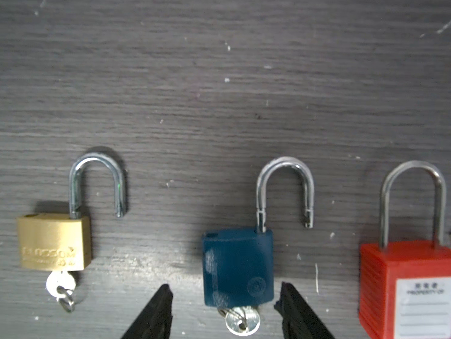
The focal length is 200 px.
> Someone faces the lens and wants the blue plastic padlock at column 239, row 277. Starting from the red padlock at column 414, row 275, which way should they reach, their right or left?
right
> Which side of the image centre is crowded by the red padlock at column 414, row 275, right or left?
right
